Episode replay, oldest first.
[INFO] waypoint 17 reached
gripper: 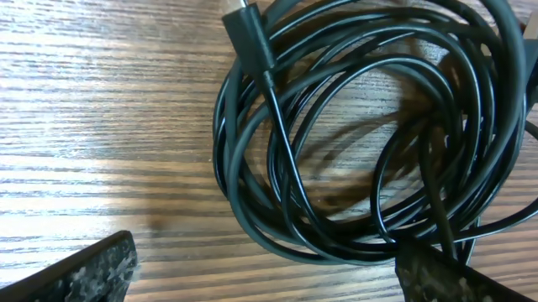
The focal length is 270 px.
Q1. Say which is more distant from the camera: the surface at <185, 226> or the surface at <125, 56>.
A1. The surface at <185, 226>.

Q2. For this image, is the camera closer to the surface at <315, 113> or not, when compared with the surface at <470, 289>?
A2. No.

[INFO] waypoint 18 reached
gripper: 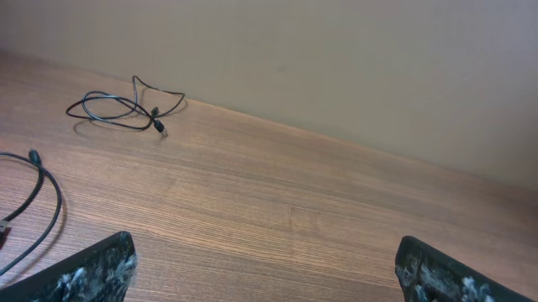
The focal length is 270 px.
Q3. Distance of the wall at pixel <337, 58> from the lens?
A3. About 57.2 centimeters.

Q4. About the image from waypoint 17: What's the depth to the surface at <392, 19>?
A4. About 9.4 centimeters.

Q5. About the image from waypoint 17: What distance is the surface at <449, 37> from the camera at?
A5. About 9.4 centimeters.

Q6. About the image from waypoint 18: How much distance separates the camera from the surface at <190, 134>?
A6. About 47.6 centimeters.

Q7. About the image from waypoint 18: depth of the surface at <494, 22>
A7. About 53.5 centimeters.

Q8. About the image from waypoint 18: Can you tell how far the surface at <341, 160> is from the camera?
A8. About 55.7 centimeters.

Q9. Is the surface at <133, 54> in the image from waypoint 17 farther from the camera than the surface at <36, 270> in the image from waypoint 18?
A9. No.

